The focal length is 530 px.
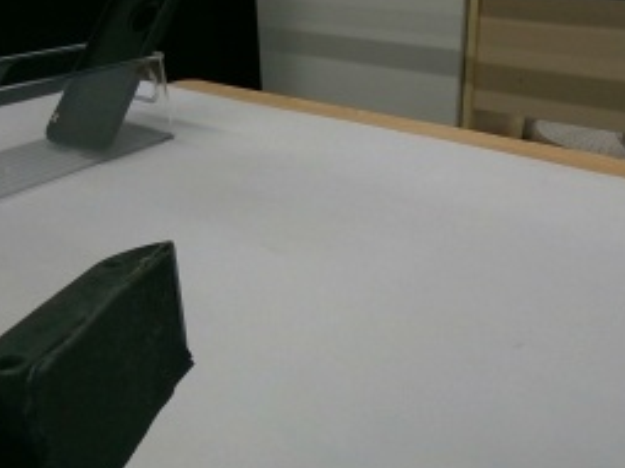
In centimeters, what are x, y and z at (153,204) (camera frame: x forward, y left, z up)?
(38.4, 10.8, 2.0)

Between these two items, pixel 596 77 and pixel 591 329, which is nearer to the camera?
pixel 591 329

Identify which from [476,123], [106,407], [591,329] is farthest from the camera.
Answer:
[476,123]

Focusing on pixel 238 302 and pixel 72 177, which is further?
pixel 72 177

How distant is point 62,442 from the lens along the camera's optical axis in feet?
0.220

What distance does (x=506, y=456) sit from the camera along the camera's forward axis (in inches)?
7.21

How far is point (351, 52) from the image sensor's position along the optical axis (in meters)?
1.674

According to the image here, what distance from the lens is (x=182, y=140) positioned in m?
0.497

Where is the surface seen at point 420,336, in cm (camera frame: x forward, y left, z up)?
(24.2, -5.0, -4.8)

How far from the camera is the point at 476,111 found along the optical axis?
5.056 ft

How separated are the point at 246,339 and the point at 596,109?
1378mm

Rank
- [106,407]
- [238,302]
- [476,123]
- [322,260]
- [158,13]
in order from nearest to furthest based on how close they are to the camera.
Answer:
1. [106,407]
2. [238,302]
3. [322,260]
4. [158,13]
5. [476,123]

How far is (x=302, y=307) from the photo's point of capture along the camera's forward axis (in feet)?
0.884

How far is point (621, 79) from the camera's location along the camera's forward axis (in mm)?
1250

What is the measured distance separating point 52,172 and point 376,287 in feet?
0.924

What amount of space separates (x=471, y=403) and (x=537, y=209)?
180 mm

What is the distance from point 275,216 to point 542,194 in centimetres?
18.6

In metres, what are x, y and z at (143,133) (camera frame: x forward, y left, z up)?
(0.474, 0.141, 0.086)

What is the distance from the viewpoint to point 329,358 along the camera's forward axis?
9.27 inches

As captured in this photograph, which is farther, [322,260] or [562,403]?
[322,260]

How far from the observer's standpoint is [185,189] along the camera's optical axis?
0.403 metres

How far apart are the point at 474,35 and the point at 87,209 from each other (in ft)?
4.347

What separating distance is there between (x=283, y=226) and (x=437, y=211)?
0.333 feet
